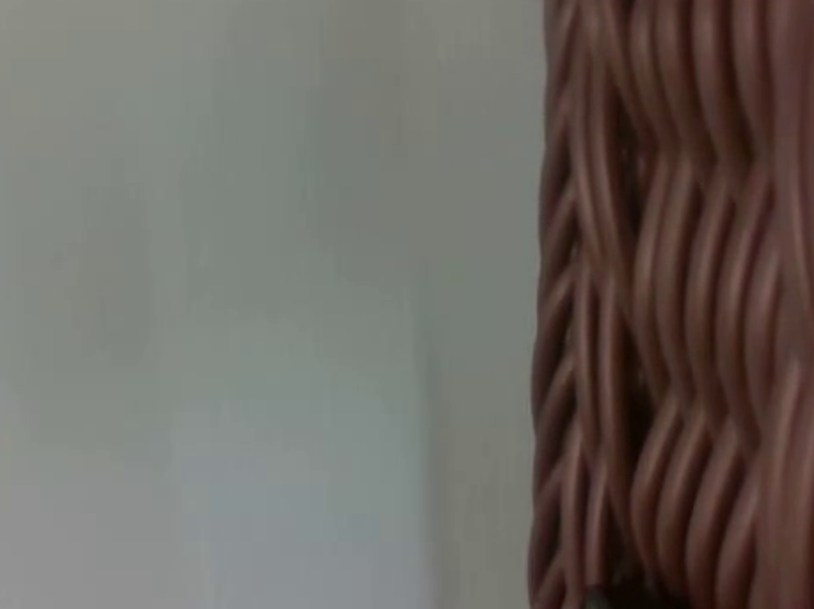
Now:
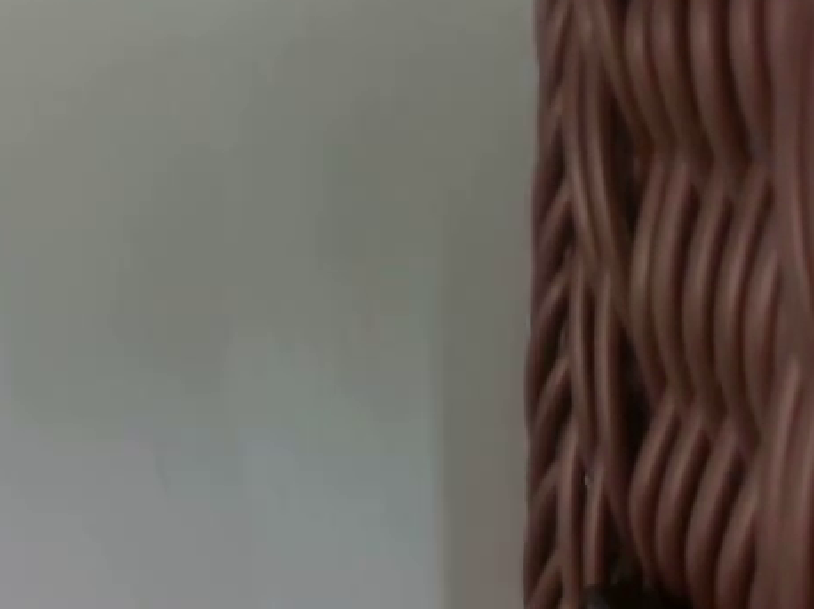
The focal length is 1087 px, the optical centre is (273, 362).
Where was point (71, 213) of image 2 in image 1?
[21, 64]
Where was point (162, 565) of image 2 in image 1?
[109, 412]
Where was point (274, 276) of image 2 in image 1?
[217, 137]
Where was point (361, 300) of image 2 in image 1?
[301, 166]
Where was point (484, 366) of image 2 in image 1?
[419, 238]
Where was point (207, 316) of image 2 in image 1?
[152, 174]
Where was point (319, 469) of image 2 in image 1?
[260, 328]
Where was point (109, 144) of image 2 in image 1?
[57, 0]
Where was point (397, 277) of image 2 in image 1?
[335, 145]
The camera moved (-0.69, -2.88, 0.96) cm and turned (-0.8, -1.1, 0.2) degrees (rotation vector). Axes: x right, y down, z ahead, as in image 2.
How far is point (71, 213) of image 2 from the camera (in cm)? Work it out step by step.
Match in image 1: (21, 64)
Lens distortion: small
Corrected for the turn = (21, 64) rotated by (0.8, 1.1, -0.2) degrees = (41, 50)
Parallax in y = 50 - 213 = -163 px
Pixels from centre = 50 - 362 = -312 px
Depth = (focal length * move down - pixels from centre * move ahead) / parallax = (1087 * (-2.88) - (-312) * 0.96) / (-163) = (-3130.56 - (-299.52)) / (-163) = -2831.04 / (-163) = 17.4 cm
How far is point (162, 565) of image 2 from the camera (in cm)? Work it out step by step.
Match in image 1: (109, 412)
Lens distortion: small
Corrected for the turn = (109, 412) rotated by (0.8, 1.1, -0.2) degrees = (131, 397)
Parallax in y = 397 - 565 = -168 px
Pixels from centre = 397 - 362 = 35 px
Depth = (focal length * move down - pixels from centre * move ahead) / parallax = (1087 * (-2.88) - 35 * 0.96) / (-168) = (-3130.56 - 33.6) / (-168) = -3164.16 / (-168) = 18.8 cm
